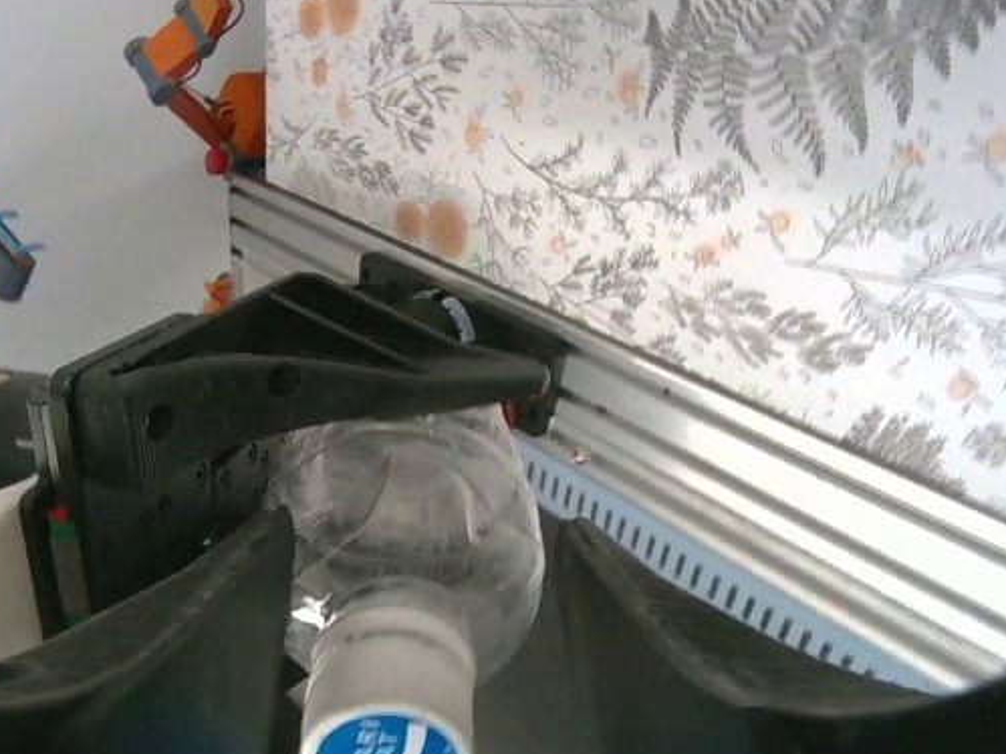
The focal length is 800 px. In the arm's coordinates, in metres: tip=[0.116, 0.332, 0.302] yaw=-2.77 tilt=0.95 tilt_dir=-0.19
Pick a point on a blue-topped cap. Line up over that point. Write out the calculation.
Blue-topped cap: pixel (386, 740)
Going straight down, the gripper lands at: (972, 290)
Error right in the picture ≈ 0.021 m, ignoring height (the point only appears left of the landing spot because of the viewpoint)
Error up in the picture ≈ -0.021 m
Picture right, in the arm's axes = (cos(yaw), sin(yaw)) = (cos(-2.77), sin(-2.77)) = (-0.932, -0.363)
Picture up, in the arm's axes = (-sin(yaw), cos(yaw)) = (0.363, -0.932)
Move = error right × picture right + error up × picture up = 0.021 × (-0.932, -0.363) + (-0.021) × (0.363, -0.932) = (-0.027, 0.012) m
Target = tip + move = (0.116, 0.332) + (-0.027, 0.012) = (0.089, 0.344) m
Distance to move = √((-0.027)² + 0.012²) = 0.030 m
Already lined up (within 0.02 m)? 0.030 ≥ 0.02, so no
